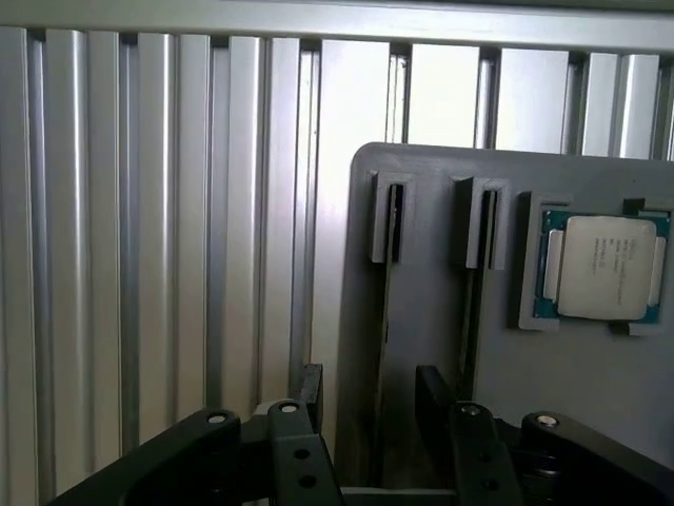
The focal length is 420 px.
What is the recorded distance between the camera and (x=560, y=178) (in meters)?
0.180

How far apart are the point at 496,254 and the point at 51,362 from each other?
0.204 meters

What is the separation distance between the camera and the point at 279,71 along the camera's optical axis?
18.1 cm

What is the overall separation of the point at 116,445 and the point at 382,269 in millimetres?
148

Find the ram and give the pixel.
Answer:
[387, 306]

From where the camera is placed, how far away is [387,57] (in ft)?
0.592

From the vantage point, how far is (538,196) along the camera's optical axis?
17.1 centimetres

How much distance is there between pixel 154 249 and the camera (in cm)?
18.6

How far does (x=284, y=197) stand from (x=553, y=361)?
141 millimetres

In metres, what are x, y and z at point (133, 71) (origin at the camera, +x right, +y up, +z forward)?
(-0.090, 0.083, 0.183)

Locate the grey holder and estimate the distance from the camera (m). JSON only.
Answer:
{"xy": [432, 306], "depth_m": 0.184}

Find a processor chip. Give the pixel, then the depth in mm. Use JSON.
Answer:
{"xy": [600, 265], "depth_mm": 169}

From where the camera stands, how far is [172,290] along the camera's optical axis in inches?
7.44

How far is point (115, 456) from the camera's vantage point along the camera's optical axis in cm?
19.1

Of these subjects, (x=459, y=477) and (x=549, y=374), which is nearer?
(x=459, y=477)

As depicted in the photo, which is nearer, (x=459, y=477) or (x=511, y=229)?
(x=459, y=477)

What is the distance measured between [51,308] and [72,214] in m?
0.045

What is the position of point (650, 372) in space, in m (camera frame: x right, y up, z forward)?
(0.143, -0.052, 0.186)

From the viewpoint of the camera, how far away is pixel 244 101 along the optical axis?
7.16 inches
